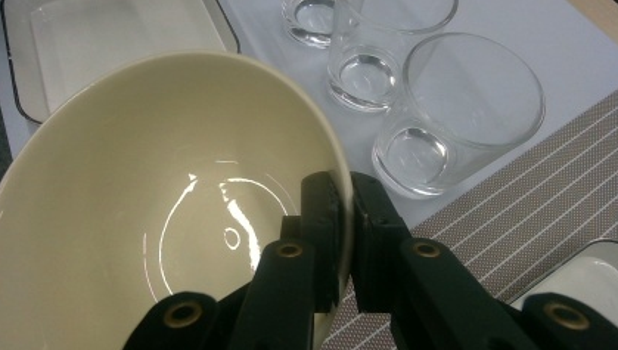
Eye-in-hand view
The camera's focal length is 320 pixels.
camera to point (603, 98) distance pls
0.276 meters
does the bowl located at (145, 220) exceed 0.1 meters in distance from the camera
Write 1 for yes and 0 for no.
1
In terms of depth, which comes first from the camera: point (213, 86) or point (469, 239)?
Point (213, 86)
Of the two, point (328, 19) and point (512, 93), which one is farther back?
Point (328, 19)
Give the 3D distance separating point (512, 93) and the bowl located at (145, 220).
0.204 meters
